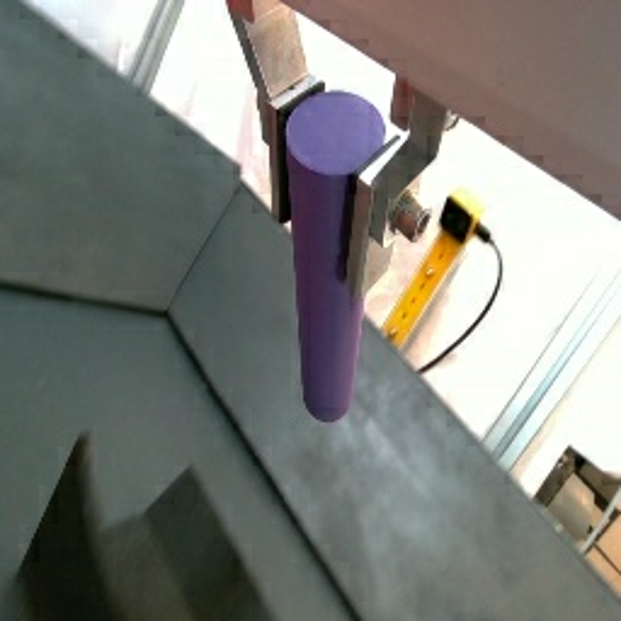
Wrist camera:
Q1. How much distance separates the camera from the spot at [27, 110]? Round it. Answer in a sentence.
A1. The range from the camera to the spot at [27, 110] is 0.35 metres.

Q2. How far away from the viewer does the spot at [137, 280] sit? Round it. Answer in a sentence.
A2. The depth at the spot at [137, 280] is 0.45 metres.

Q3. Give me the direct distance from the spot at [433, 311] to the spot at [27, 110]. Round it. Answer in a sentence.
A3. Between the spot at [433, 311] and the spot at [27, 110], the distance is 0.51 metres.

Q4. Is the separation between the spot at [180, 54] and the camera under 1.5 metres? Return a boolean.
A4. true

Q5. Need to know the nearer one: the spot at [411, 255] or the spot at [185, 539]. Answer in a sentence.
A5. When the spot at [411, 255] and the spot at [185, 539] are compared by distance to the camera, the closer is the spot at [185, 539].

